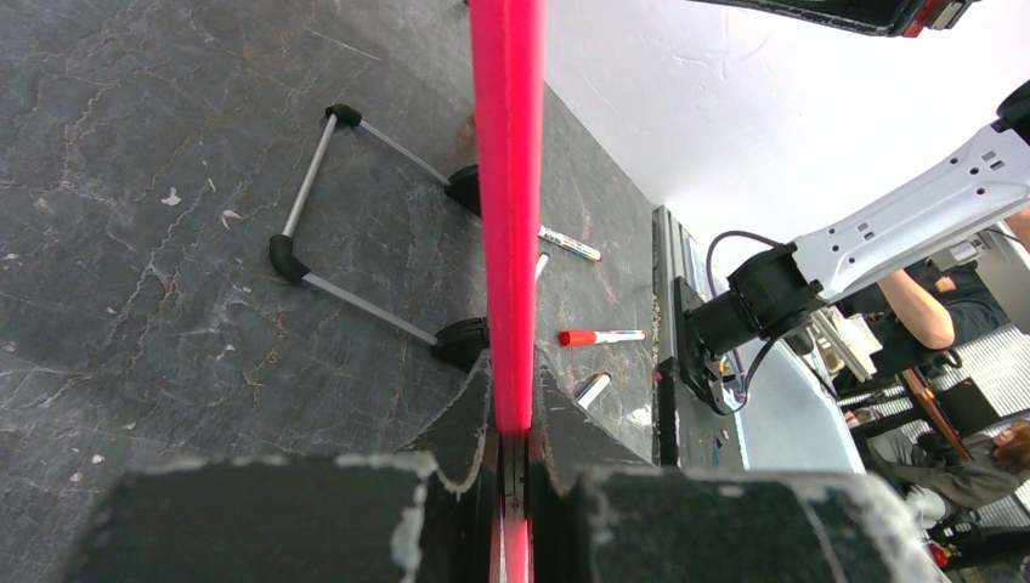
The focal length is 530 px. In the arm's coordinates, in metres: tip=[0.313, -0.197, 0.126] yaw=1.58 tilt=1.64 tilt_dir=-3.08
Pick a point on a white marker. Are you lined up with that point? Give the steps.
White marker: at (603, 379)
Going straight down, the gripper lands at: (320, 496)
Gap right in the picture ~ 0.195 m
Gap up in the picture ~ 0.148 m
Picture right, in the arm's axes = (cos(yaw), sin(yaw)) = (cos(1.58), sin(1.58)) = (-0.009, 1.000)
Picture up, in the arm's axes = (-sin(yaw), cos(yaw)) = (-1.000, -0.009)
Move = gap right * picture right + gap up * picture up = 0.195 * (-0.009, 1.000) + 0.148 * (-1.000, -0.009) = (-0.150, 0.194) m
Target = tip + move = (0.313, -0.197) + (-0.150, 0.194) = (0.163, -0.003) m
Distance to move = sqrt((-0.150)**2 + 0.194**2) = 0.245 m
Lined up (within 0.02 m)? 0.245 >= 0.02, so no
